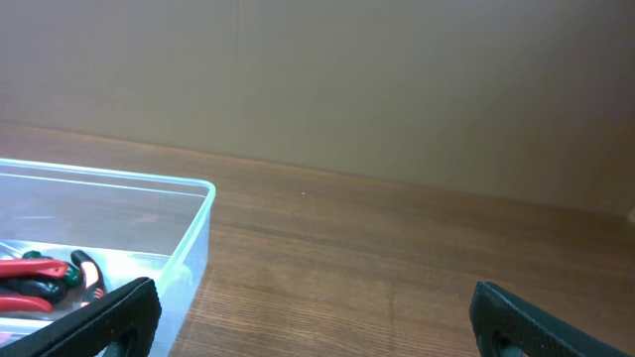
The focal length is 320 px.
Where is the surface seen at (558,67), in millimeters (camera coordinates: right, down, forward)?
(401, -180, 524)

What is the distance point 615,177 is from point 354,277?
570 millimetres

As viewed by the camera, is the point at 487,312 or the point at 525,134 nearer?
the point at 487,312

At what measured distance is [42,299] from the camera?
27.6 cm

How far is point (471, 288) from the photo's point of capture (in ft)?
1.263

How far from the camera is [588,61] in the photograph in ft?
1.693

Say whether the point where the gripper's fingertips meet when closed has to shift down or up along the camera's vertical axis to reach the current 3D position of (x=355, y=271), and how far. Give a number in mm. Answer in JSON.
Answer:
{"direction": "down", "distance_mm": 78}

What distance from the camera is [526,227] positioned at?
534mm

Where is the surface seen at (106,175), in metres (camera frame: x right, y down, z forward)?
(-0.211, -0.002, 0.324)

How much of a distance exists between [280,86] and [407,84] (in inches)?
8.83

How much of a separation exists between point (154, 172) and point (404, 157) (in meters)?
0.453

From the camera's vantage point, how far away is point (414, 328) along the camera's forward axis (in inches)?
12.59

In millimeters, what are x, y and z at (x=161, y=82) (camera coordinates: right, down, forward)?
(-287, -177, 600)

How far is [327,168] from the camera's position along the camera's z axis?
0.644 metres

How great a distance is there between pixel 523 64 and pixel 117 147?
74.6 cm

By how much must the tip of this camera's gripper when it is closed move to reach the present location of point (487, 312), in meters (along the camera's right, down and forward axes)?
(0.047, 0.002, -0.008)

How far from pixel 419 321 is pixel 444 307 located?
0.133 ft

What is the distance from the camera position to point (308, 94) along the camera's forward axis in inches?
22.97

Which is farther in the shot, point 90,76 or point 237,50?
point 90,76

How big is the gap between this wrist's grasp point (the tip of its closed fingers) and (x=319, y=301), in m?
0.261

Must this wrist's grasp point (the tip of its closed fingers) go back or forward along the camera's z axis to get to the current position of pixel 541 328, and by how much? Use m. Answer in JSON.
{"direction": "back", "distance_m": 0.028}

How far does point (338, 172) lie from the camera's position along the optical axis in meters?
0.644

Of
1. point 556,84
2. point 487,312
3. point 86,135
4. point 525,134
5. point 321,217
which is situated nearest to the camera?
point 487,312

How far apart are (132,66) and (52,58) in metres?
0.158

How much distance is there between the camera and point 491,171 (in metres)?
0.613

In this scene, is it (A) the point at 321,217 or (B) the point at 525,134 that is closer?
(A) the point at 321,217

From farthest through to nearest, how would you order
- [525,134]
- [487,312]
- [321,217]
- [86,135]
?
[86,135], [525,134], [321,217], [487,312]
